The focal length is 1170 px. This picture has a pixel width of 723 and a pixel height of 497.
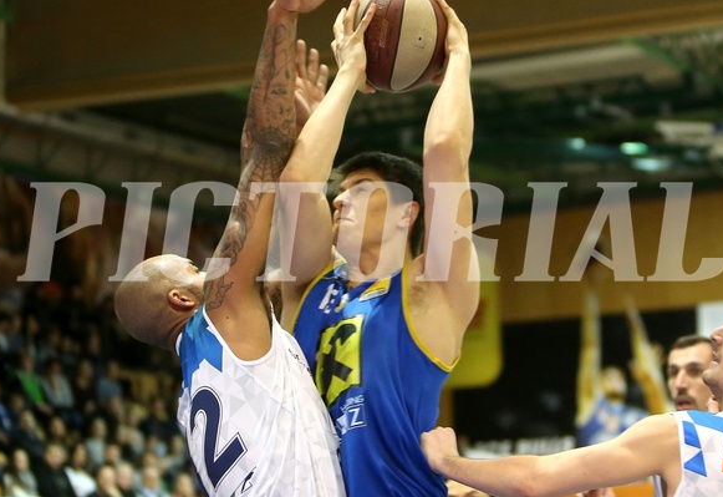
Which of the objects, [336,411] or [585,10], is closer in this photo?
[336,411]

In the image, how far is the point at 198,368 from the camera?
12.8 feet

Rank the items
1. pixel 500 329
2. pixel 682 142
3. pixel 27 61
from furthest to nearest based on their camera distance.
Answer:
pixel 500 329 > pixel 682 142 > pixel 27 61

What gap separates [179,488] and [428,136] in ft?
41.7

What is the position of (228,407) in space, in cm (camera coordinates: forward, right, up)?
(383, -43, -52)

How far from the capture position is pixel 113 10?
11775 mm

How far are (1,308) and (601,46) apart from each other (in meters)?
9.21

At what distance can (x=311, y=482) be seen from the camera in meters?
3.78

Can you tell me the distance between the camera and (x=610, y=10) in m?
9.78

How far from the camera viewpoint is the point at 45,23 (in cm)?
1203

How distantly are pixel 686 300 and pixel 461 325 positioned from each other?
17310 mm

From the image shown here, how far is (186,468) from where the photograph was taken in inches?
709

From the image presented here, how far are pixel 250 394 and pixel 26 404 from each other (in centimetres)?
1334

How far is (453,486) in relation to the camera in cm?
628

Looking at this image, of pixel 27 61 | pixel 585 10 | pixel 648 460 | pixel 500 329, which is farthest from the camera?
pixel 500 329

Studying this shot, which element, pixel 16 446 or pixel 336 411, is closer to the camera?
pixel 336 411

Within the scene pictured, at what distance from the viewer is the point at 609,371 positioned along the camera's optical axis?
2081 cm

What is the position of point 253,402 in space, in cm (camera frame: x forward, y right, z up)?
(379, -35, -50)

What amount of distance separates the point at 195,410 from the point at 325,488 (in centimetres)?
51

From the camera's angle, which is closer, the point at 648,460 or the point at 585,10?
the point at 648,460

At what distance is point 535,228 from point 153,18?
12841 millimetres

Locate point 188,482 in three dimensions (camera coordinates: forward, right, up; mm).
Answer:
(15787, -2318, -3136)

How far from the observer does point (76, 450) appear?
15.6 metres
